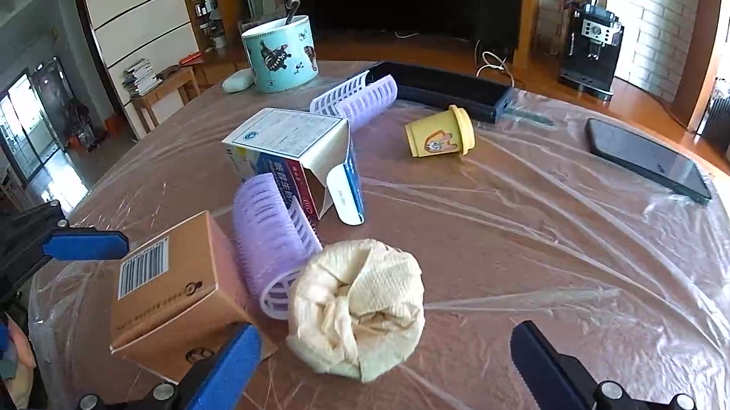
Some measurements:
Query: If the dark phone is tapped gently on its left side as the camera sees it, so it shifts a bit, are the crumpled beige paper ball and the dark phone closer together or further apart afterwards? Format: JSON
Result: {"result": "further apart"}
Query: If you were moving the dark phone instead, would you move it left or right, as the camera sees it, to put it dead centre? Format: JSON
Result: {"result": "left"}
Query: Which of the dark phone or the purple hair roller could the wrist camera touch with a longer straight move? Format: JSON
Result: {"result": "the dark phone"}
